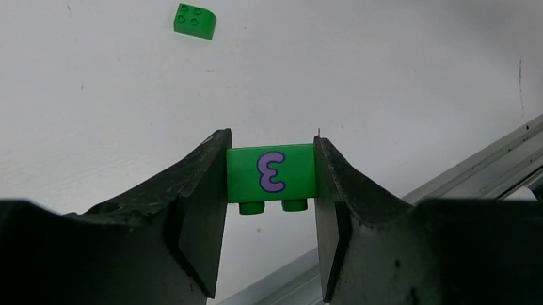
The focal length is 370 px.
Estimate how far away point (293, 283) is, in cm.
38.8
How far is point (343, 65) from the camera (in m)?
0.497
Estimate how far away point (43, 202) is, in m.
0.361
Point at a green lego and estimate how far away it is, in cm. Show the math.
Pixel: (196, 22)
Endpoints: (175, 16), (214, 26)
Apparent span = sqrt((214 - 175)^2 + (26 - 16)^2) = 40 px
Physical span ≈ 4.8 cm
Depth = focal length * physical span / apparent span = 370 * 4.8 / 40 = 44.4 cm
